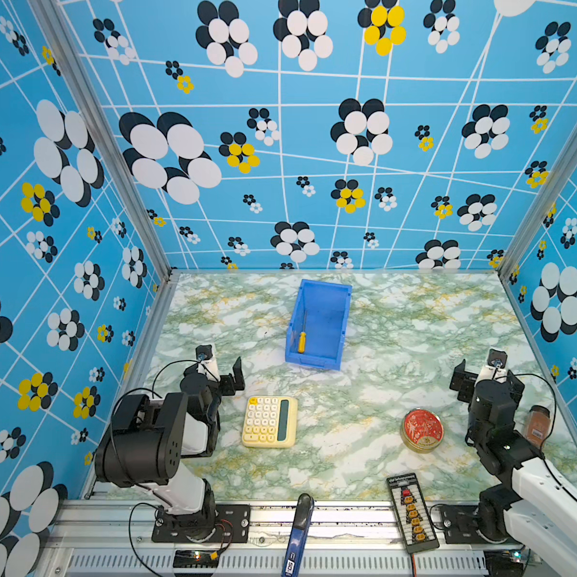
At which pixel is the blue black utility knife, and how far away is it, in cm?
(306, 503), 73.2 cm
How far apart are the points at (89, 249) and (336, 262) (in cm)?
73.9
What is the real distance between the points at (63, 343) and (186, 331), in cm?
33.3
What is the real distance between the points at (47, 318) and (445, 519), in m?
0.93
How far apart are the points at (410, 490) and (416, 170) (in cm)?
81.5
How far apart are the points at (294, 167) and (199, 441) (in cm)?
72.7
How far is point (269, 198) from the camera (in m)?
1.06
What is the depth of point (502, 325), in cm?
108.3
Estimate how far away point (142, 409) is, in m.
0.55
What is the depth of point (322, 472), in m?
0.82
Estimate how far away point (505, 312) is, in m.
1.11
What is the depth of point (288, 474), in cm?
81.8
